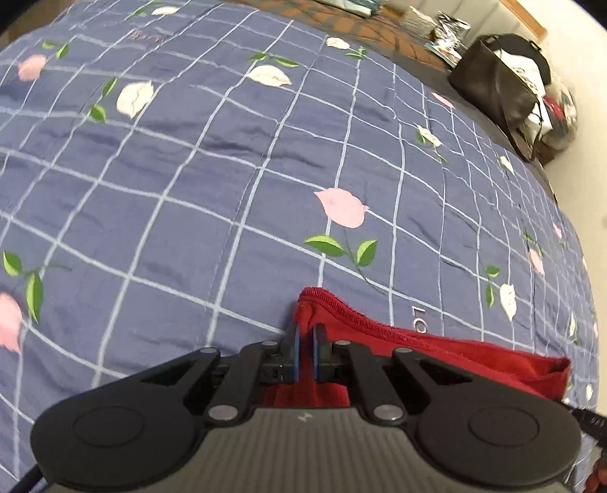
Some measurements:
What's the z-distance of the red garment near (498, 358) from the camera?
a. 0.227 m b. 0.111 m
a.
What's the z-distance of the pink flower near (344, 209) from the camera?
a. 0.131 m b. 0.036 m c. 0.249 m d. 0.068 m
c.
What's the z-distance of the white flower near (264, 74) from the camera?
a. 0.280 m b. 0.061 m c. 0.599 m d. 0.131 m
a.
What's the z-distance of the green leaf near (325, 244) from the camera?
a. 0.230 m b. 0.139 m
a.
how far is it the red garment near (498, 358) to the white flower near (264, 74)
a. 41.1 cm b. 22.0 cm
a.
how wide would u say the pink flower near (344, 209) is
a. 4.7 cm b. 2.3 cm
a.
